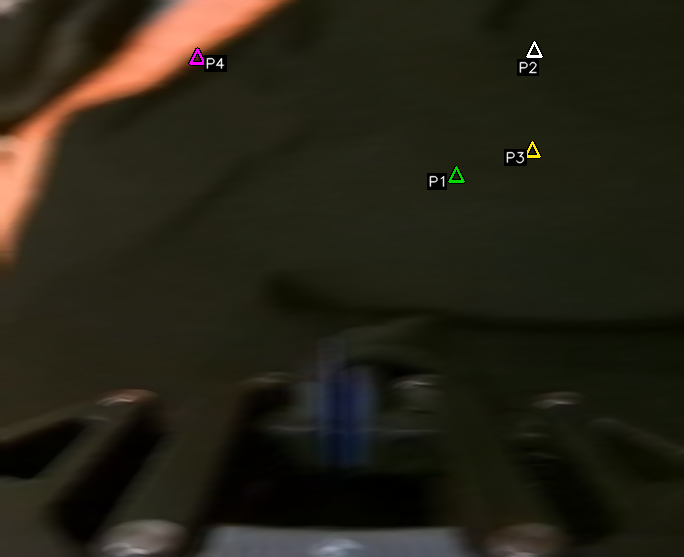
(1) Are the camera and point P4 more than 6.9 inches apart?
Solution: yes
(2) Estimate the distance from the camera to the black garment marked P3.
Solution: about 8.5 inches
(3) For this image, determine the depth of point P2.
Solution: about 9.3 inches
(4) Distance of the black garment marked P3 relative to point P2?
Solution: about 2.0 inches
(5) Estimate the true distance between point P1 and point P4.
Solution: about 10.5 inches
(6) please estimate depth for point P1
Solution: about 9.1 inches
